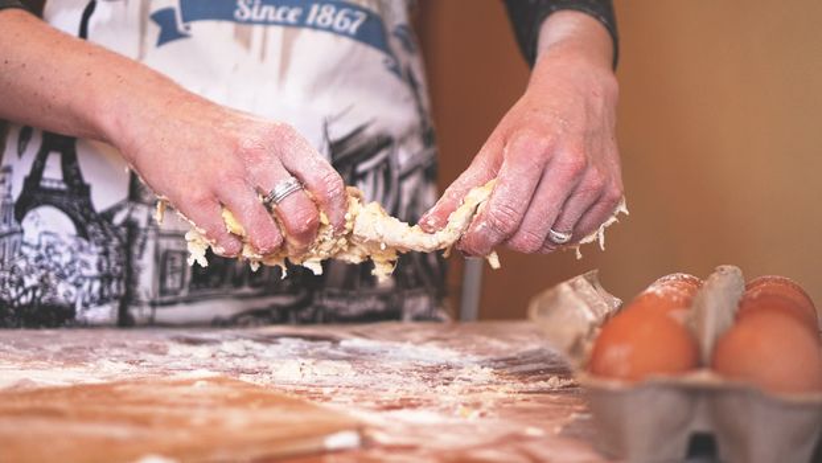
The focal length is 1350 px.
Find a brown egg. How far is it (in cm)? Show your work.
Location: (642, 345)
Edges: (592, 351), (695, 341)
Size in pixels = sqrt((695 - 592)**2 + (351 - 341)**2) = 103 px
True size ~ 4.8 cm
Depth = focal length * true size / size in pixels = 1350 * 4.8 / 103 = 62.9 cm
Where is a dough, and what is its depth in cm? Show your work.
Location: (368, 236)
Edges: (189, 252), (625, 212)
Size in pixels = sqrt((625 - 189)**2 + (252 - 212)**2) = 438 px
True size ~ 28.1 cm
Depth = focal length * true size / size in pixels = 1350 * 28.1 / 438 = 86.6 cm
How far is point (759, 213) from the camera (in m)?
1.245
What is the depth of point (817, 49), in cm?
116.0
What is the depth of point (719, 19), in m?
1.307
